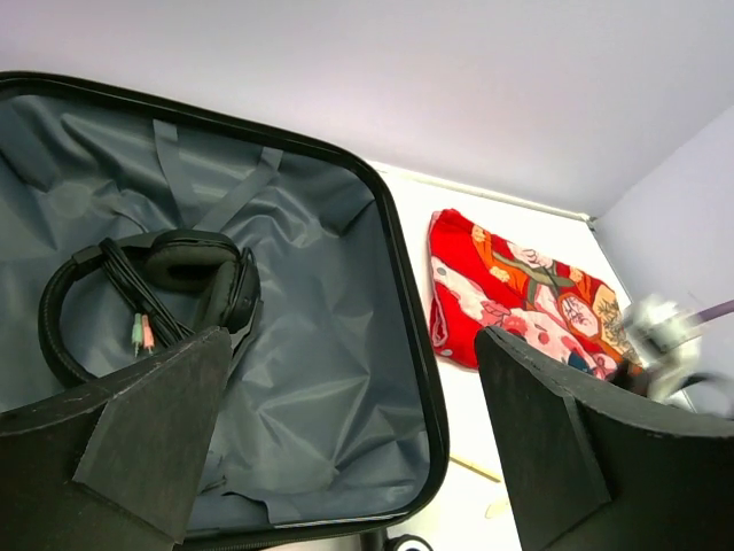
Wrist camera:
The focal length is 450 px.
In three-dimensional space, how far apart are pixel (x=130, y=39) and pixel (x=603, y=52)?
0.655 meters
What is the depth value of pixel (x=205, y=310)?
0.417 meters
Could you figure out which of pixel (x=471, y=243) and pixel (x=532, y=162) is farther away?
pixel (x=532, y=162)
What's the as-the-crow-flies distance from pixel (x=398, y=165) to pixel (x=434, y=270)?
0.252 meters
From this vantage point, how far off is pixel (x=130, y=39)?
0.547 meters
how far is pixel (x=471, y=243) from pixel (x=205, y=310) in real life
0.431 meters
